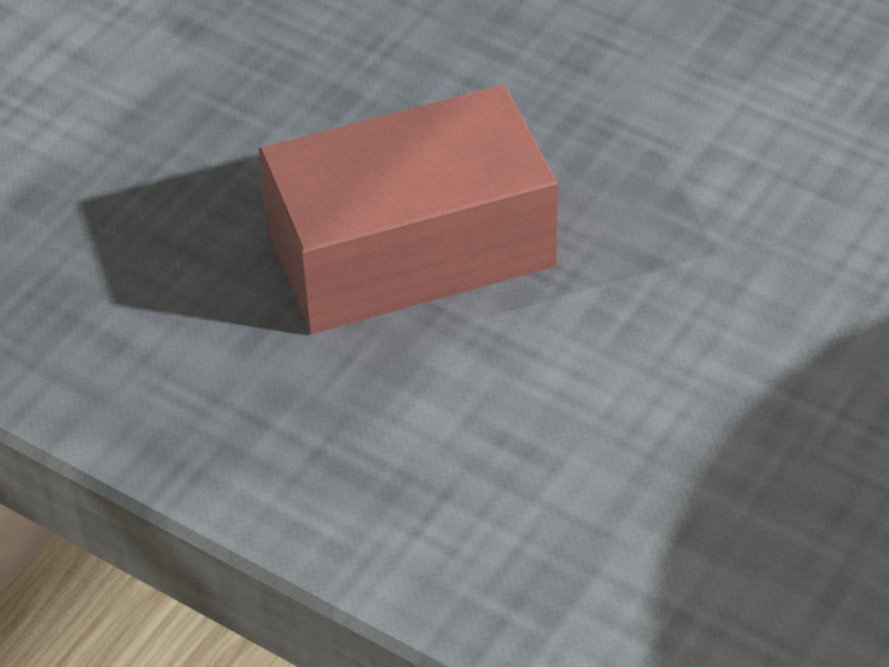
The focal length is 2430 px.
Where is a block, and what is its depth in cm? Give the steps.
Pixel: (410, 207)
Edges: (273, 244), (548, 168)
Apparent size = √((548 - 273)² + (244 - 168)²) = 285 px
Real size ≈ 6.4 cm
Distance = focal length × real size / apparent size = 2430 × 6.4 / 285 = 54.6 cm
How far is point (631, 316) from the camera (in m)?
0.53
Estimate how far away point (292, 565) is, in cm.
49.1
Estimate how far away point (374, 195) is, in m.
0.52
